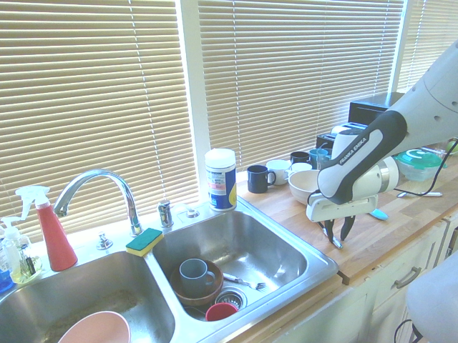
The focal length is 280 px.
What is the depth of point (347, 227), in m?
0.829
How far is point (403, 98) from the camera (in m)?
0.472
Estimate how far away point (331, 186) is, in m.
0.604
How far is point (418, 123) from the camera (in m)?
0.447
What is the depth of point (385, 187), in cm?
61.9
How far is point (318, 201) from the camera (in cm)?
75.6
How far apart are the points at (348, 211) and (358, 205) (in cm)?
3.4
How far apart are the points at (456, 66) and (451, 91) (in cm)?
3.4
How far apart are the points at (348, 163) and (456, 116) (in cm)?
18.5
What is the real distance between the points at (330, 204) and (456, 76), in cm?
43.9
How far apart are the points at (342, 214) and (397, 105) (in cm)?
39.1
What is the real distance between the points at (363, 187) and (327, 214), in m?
0.200
